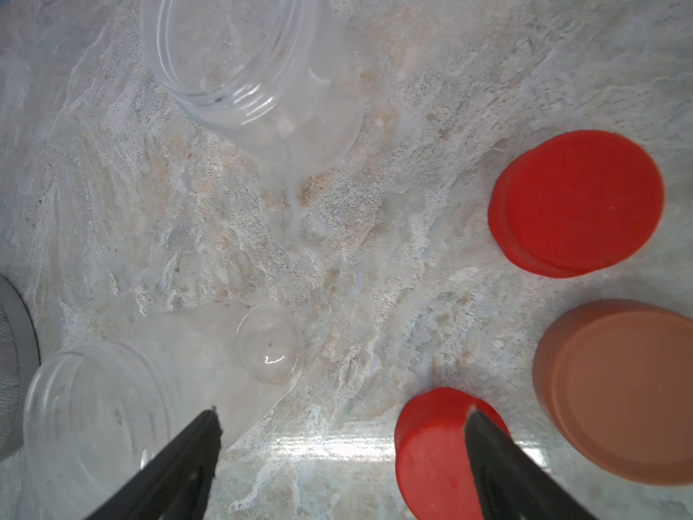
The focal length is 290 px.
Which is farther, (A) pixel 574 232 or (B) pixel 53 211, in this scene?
(B) pixel 53 211

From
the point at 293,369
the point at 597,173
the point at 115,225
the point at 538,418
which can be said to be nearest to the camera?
the point at 597,173

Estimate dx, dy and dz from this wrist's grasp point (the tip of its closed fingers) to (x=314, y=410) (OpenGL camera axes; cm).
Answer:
(-2.5, -5.3, -12.1)

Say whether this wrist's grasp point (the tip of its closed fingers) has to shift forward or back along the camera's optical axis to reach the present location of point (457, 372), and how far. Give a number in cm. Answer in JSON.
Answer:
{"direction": "forward", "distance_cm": 9.1}

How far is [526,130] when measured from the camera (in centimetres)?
17.5

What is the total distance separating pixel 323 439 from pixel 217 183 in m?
0.21

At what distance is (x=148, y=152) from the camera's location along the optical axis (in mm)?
268

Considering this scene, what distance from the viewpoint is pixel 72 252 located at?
299 millimetres

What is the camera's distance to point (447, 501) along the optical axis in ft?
0.53

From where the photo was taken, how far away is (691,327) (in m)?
0.14

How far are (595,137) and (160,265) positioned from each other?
1.045 feet

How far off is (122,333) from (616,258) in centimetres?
37.4

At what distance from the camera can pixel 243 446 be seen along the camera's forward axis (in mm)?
234

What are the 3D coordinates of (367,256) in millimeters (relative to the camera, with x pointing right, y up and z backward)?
(14, 2, -205)

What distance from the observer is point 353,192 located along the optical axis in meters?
0.21

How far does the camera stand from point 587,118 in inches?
6.53

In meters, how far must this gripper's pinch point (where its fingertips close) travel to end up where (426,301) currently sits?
0.11

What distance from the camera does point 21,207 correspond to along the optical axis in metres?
0.33

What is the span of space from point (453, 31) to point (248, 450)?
1.048ft

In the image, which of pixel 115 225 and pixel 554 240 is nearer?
pixel 554 240

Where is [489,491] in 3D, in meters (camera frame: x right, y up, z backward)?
(0.040, -0.061, -0.082)

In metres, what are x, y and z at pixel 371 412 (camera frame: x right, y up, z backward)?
(0.017, -0.099, -0.203)

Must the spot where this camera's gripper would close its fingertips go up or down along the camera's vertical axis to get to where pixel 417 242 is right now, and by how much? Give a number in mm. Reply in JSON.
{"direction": "up", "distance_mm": 62}

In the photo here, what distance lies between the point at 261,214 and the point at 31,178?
300mm

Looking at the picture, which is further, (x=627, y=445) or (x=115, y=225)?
(x=115, y=225)

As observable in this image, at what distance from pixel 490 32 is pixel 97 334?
15.99 inches

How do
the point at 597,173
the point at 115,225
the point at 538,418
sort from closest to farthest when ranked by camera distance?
the point at 597,173
the point at 538,418
the point at 115,225
